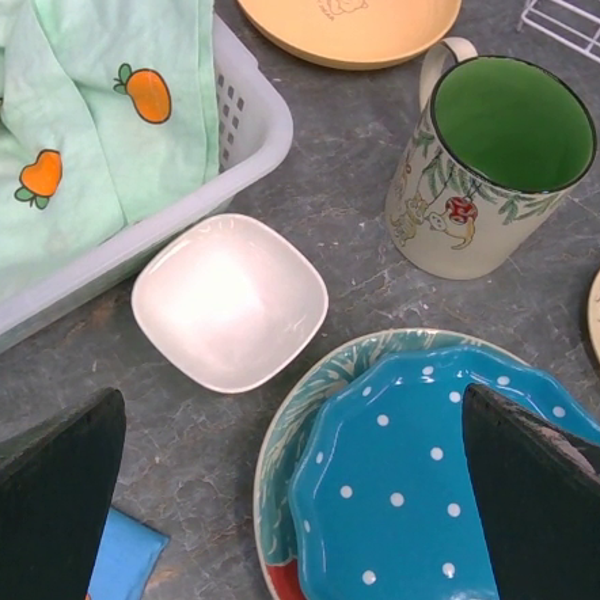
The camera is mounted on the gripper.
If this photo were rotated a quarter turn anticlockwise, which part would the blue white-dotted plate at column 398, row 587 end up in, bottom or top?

top

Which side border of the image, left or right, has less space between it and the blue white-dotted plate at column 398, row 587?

right

